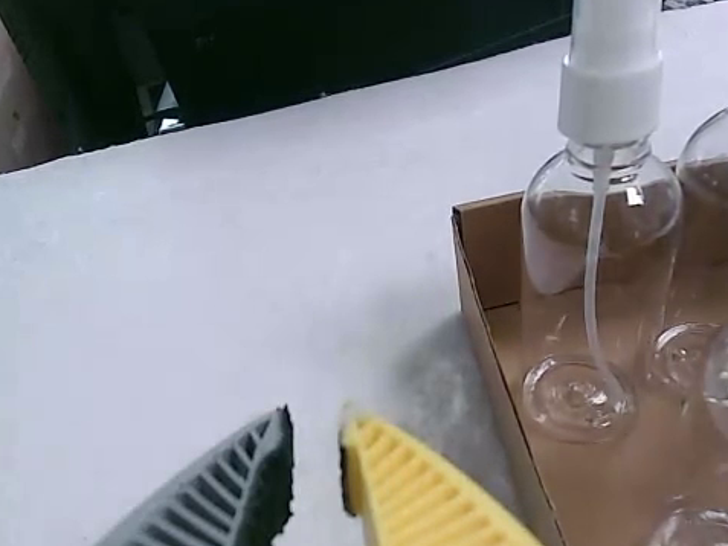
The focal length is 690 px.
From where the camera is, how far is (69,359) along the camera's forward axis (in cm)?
38.1

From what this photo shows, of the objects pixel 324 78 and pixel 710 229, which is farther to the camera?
pixel 324 78

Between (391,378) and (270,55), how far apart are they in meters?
0.51

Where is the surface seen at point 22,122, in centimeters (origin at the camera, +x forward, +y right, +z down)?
(207.5, -103.1, -45.3)

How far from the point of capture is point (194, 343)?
0.38 m

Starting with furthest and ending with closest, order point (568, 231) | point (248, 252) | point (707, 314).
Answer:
point (248, 252) → point (707, 314) → point (568, 231)

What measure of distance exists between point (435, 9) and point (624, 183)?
1.775 feet

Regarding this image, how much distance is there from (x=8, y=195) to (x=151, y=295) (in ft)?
0.66

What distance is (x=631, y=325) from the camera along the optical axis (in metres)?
0.26

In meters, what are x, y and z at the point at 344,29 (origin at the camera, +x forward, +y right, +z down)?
(0.713, -0.021, -0.247)

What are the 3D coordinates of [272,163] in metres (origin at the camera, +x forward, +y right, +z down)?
(0.505, -0.067, -0.080)

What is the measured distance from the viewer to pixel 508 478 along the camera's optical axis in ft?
0.93

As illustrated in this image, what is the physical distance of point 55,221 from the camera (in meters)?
0.49

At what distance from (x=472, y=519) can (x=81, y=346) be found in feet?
1.11

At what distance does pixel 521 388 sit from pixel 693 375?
7.2 cm

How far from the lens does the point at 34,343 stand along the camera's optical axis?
1.298 ft

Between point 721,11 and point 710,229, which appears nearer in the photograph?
point 710,229

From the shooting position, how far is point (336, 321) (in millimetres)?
371

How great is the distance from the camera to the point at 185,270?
1.398ft

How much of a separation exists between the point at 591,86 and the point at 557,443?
0.532ft

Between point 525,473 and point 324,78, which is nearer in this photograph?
point 525,473

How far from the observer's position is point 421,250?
405mm

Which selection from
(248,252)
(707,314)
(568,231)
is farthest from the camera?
(248,252)
